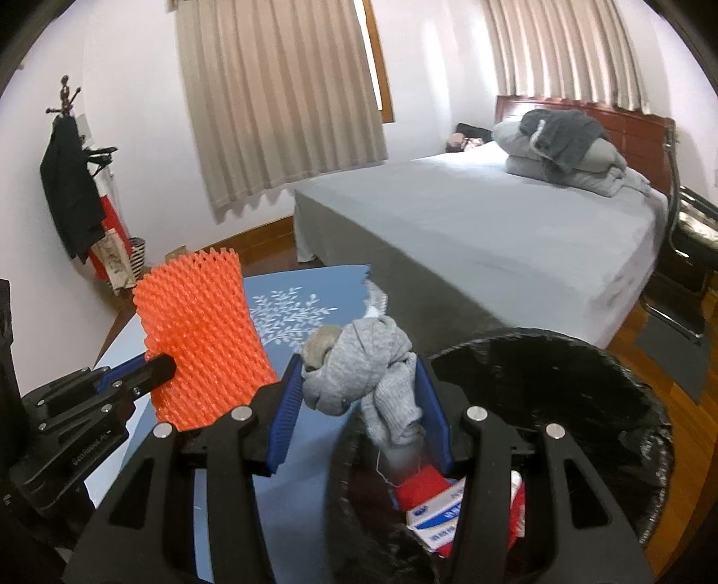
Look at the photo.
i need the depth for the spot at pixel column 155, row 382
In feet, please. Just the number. 0.4
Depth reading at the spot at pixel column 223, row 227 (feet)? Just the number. 6.6
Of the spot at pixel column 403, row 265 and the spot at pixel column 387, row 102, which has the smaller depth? spot at pixel column 403, row 265
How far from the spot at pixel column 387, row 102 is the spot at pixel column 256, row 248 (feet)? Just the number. 5.8
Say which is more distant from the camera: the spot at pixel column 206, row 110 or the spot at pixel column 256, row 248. spot at pixel column 256, row 248
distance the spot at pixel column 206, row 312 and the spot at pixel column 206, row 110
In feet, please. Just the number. 7.0
